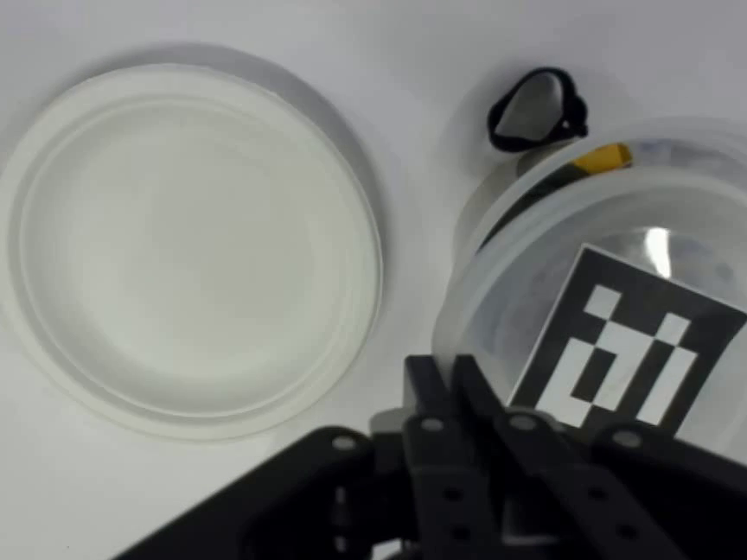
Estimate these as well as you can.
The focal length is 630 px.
the white plate how wide
Answer in centimetres.
=> 14.6 centimeters.
depth check: the white plate vs the black-and-white marker card, which is farther
=> The white plate.
Calculate the distance from the white plate near (x=187, y=251) to the black-and-white marker card near (x=623, y=340). Answer in centimetres.
=> 15.7 centimeters.
